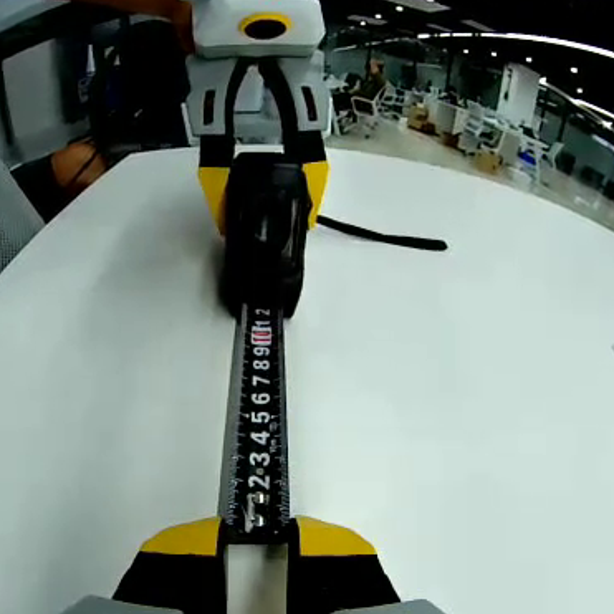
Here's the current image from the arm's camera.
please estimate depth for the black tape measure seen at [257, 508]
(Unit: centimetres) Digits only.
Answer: 12
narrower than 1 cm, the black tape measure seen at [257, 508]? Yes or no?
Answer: No.
